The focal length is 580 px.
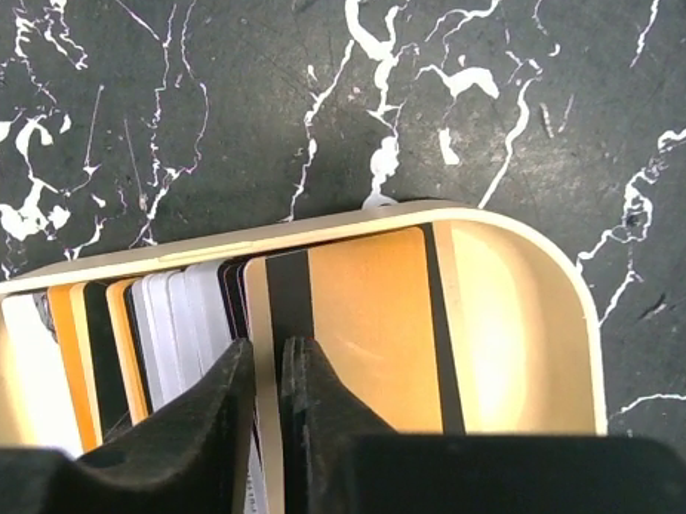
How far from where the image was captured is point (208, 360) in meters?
0.164

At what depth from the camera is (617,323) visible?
193 millimetres

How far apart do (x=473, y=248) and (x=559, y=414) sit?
0.057 m

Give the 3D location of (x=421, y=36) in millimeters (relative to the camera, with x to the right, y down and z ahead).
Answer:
(23, -66, 178)

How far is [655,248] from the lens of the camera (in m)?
0.189

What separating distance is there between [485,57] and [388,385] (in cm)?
10.1

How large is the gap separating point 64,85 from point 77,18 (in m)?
0.021

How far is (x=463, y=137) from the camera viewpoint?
18.3cm

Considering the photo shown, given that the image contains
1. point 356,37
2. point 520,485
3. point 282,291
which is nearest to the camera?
point 520,485

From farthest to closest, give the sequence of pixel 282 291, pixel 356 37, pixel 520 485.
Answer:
pixel 356 37 → pixel 282 291 → pixel 520 485

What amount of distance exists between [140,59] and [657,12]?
0.505ft

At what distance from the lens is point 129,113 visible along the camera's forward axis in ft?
0.601

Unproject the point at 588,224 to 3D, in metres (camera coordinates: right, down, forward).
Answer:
(0.076, -0.010, 0.188)

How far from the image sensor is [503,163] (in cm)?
18.5

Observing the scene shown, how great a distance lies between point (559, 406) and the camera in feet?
0.594

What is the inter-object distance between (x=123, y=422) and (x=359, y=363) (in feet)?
0.238

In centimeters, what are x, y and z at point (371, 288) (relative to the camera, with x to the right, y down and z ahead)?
(0.7, 0.8, 15.8)

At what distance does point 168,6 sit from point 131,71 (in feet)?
0.075

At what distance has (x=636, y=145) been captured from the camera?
7.21 inches

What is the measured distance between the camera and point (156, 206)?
18.9 cm

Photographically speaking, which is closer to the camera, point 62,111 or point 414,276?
point 414,276

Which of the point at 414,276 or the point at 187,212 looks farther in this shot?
the point at 187,212
